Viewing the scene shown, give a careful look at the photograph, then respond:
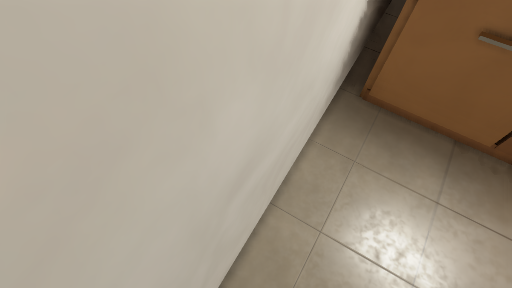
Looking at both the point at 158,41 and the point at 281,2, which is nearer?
the point at 158,41

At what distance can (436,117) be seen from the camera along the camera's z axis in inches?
57.96

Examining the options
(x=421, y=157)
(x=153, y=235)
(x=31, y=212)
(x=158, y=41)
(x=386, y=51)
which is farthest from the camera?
(x=421, y=157)

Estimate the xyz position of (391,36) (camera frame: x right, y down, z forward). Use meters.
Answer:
(0.595, -0.472, 1.304)

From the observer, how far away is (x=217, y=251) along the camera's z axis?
810 mm

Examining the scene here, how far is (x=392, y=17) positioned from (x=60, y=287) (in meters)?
2.301

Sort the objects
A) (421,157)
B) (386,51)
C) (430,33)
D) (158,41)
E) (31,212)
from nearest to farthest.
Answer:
(31,212) < (158,41) < (430,33) < (386,51) < (421,157)

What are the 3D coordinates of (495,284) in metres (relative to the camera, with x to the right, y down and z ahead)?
(0.950, 0.557, 1.178)

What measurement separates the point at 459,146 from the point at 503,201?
0.307 m

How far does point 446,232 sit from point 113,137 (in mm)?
1453

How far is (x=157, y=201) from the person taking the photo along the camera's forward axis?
355mm

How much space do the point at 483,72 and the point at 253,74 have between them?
1.206 meters

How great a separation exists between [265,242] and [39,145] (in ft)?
3.768

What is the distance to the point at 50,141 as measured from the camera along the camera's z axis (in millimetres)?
186

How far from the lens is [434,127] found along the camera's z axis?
1.534m

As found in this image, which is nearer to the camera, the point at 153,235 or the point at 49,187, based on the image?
the point at 49,187

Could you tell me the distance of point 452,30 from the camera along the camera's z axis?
3.740ft

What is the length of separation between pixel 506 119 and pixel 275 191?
3.449ft

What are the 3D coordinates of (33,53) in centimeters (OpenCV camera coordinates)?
(-11.5, -4.7, 15.3)

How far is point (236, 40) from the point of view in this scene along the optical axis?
13.42 inches

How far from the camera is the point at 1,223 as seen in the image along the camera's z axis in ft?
0.600

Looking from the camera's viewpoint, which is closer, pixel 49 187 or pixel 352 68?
pixel 49 187

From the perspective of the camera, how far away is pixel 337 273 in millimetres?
1185
